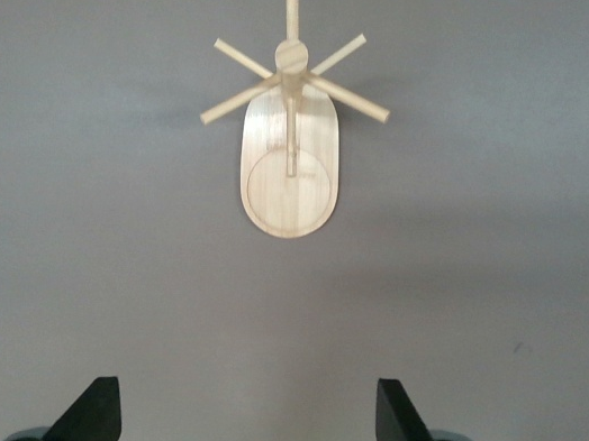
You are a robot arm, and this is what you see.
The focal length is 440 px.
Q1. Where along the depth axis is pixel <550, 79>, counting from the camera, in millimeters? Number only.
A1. 613

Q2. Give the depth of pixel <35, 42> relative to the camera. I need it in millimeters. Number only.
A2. 597

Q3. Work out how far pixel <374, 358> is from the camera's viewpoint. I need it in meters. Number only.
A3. 0.670

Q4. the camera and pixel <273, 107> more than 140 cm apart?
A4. No

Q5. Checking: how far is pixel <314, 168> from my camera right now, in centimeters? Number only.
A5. 61.6

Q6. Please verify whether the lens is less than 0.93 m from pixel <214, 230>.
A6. Yes

